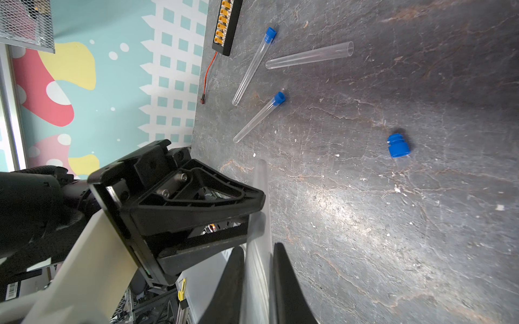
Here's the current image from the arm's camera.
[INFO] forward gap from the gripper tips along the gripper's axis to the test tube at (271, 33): 31.0 centimeters
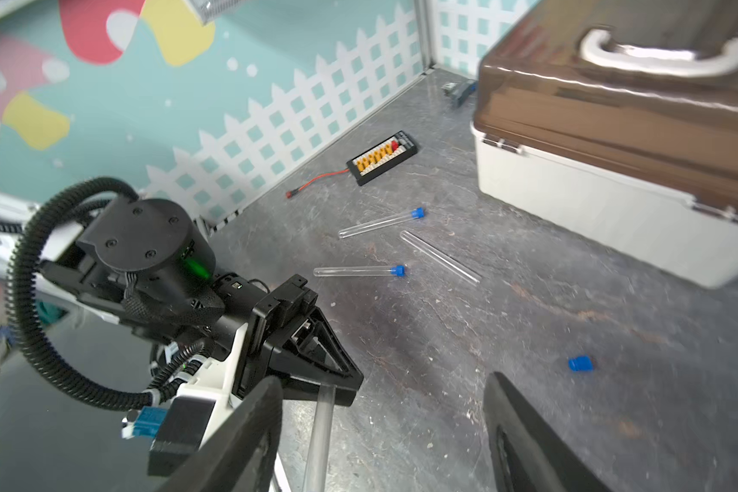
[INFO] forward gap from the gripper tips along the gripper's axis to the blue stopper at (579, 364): 17.4 centimeters
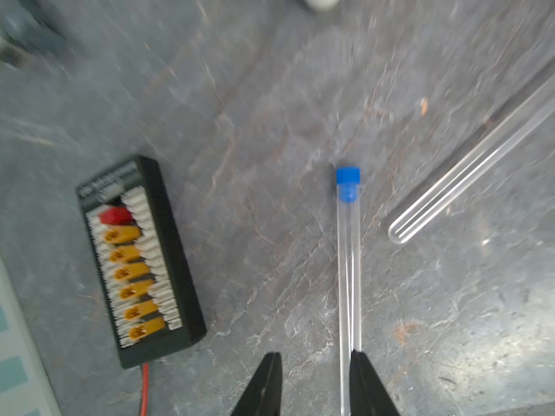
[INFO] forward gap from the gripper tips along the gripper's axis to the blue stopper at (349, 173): 10.1 centimeters
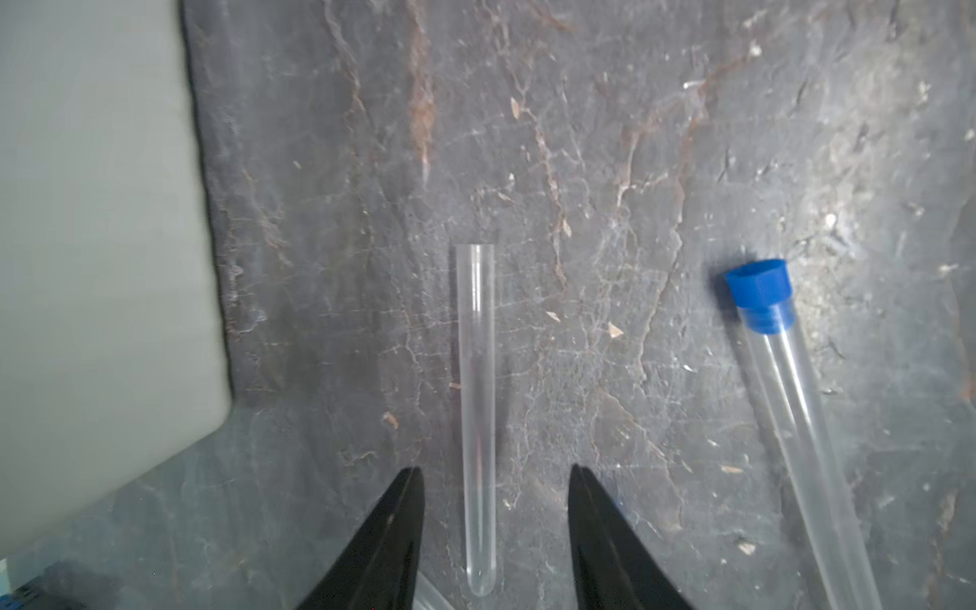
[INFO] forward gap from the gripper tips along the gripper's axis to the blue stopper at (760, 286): 3.7 centimeters
